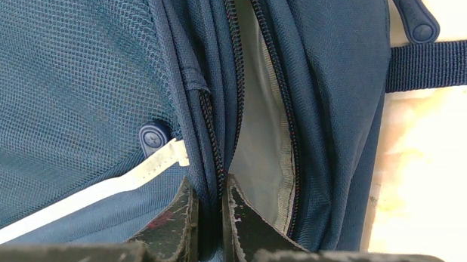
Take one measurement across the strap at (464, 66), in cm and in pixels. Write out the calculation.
True size ≈ 2.0 cm
Edge pixels: (462, 41), (466, 83)
Apparent size = √((466 − 462)² + (83 − 41)²) = 42 px
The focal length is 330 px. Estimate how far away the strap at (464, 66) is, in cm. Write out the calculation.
Depth = focal length × true size ÷ apparent size = 330 × 2.0 ÷ 42 = 15.7 cm
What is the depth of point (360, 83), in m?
0.152
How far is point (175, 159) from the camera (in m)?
0.146
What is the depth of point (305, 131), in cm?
15.6
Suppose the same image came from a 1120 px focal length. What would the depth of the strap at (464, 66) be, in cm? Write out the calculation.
Depth = focal length × true size ÷ apparent size = 1120 × 2.0 ÷ 42 = 53.3 cm
